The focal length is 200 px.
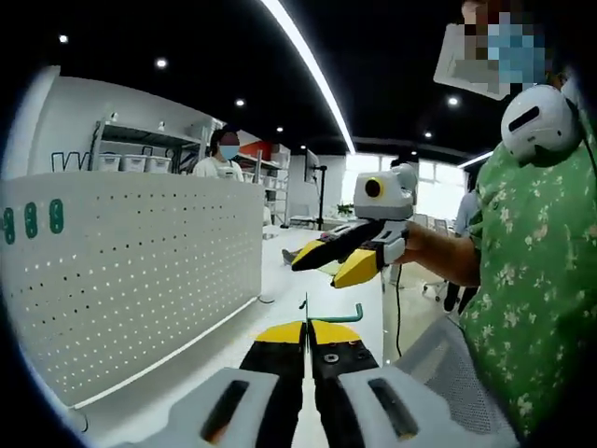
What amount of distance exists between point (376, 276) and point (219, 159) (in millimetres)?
1513

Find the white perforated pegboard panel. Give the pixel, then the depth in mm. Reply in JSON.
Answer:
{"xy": [140, 271], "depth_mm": 241}

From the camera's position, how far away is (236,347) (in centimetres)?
37.5

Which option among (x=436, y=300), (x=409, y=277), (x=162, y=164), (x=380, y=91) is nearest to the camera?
(x=162, y=164)

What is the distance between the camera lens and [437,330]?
25.7 cm

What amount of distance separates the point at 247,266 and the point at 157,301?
306mm

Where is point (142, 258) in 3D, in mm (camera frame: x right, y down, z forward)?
(-272, 50, 247)

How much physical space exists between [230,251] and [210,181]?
18.8 cm

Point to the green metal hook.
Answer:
(346, 319)

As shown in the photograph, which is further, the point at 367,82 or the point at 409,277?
the point at 409,277

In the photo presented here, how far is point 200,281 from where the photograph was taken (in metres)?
0.383

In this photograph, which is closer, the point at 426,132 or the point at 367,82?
the point at 367,82

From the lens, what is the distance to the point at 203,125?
7.798ft

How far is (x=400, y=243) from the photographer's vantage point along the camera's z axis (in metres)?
0.186

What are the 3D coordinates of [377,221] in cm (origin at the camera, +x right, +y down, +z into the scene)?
(9.5, -0.9, 24.2)

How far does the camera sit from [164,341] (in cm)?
27.8

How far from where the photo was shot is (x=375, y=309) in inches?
23.02

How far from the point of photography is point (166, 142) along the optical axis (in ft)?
6.603

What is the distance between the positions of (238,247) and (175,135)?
2.310 meters
